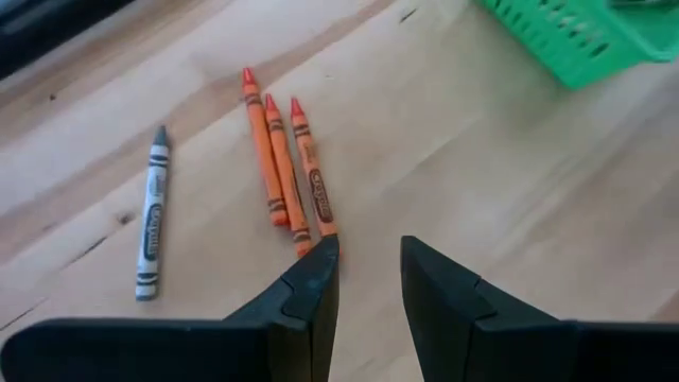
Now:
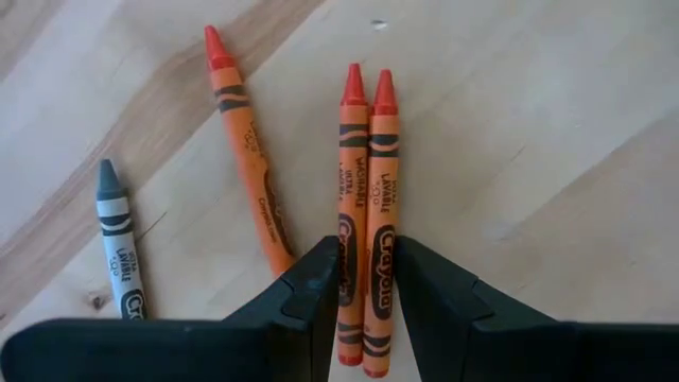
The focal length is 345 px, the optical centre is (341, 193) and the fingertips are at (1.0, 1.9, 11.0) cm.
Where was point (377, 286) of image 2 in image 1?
[317, 203]
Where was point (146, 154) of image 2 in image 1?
[188, 127]
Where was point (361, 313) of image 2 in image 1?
[308, 219]
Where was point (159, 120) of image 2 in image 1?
[202, 109]
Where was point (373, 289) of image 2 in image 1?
[316, 206]
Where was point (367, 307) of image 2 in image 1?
[313, 216]
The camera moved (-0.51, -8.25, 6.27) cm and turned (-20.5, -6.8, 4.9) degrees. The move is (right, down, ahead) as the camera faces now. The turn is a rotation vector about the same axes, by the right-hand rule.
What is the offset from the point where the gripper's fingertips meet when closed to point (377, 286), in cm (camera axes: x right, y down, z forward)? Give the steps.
Match in image 1: (317, 203)
Lens distortion: small
Without the rotation = (317, 203) rotated by (20.5, 6.8, -4.9) degrees = (354, 76)
Parallax in y = 76 - 286 = -210 px
Pixels from centre = 76 - 193 = -117 px
Depth = (focal length * move down - pixels from centre * move ahead) / parallax = (345 * (-8.25) - (-117) * 6.27) / (-210) = (-2846.25 - (-733.59)) / (-210) = -2112.66 / (-210) = 10.1 cm
Right of the camera = (x - centre x) * depth / focal length = (377 - 341) * 10.1 / 345 = 1.1 cm
Down from the camera = (y - centre y) * depth / focal length = (286 - 193) * 10.1 / 345 = 2.7 cm
Offset = (right, down, depth) - fingertips = (1.1, 2.7, 10.1) - (1.0, 1.9, 11.0) = (0.1, 0.8, -0.9) cm
Between the fingers? yes
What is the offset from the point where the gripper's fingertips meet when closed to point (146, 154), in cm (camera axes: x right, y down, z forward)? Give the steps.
Match in image 1: (188, 127)
Lens distortion: small
Without the rotation = (188, 127) rotated by (20.5, 6.8, -4.9) degrees = (207, 4)
Parallax in y = 4 - 154 = -150 px
Pixels from centre = 4 - 193 = -189 px
Depth = (focal length * move down - pixels from centre * move ahead) / parallax = (345 * (-8.25) - (-189) * 6.27) / (-150) = (-2846.25 - (-1185.03)) / (-150) = -1661.22 / (-150) = 11.1 cm
Right of the camera = (x - centre x) * depth / focal length = (146 - 341) * 11.1 / 345 = -6.3 cm
Down from the camera = (y - centre y) * depth / focal length = (154 - 193) * 11.1 / 345 = -1.3 cm
Offset = (right, down, depth) - fingertips = (-6.3, -1.3, 11.1) - (1.0, 1.9, 11.0) = (-7.3, -3.2, 0.1) cm
Between the fingers? no
